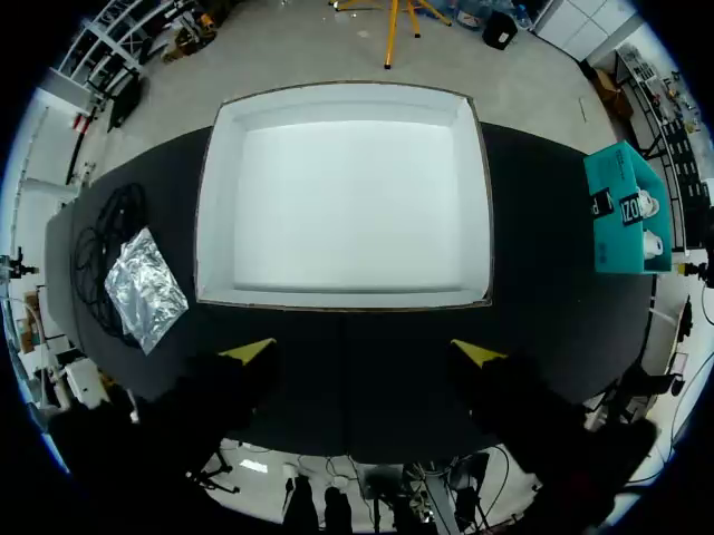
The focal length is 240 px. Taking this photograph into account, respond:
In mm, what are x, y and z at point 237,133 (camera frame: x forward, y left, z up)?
(315, 210, 220)

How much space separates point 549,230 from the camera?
0.35m

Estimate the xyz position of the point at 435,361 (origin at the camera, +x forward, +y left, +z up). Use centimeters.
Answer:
(35.5, -12.6, -16.6)

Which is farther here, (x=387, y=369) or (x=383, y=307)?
(x=387, y=369)

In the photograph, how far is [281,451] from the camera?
0.36m

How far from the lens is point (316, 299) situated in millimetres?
268

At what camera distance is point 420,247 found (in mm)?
348

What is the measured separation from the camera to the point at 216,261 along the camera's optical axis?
29.9cm

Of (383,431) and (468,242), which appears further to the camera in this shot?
(383,431)

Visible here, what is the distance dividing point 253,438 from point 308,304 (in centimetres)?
39.6

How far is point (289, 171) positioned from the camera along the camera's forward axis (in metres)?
0.35

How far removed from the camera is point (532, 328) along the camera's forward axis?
0.35 meters

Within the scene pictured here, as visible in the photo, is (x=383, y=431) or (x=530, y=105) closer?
(x=383, y=431)

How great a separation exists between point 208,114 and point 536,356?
1.06 meters

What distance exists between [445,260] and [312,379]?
29.3cm

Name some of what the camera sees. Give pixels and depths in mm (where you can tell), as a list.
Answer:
- crinkled silver bag (145,292)
- white box (346,202): 348 mm

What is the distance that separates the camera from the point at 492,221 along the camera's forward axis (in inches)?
9.87

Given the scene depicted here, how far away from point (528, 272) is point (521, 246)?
5.0cm
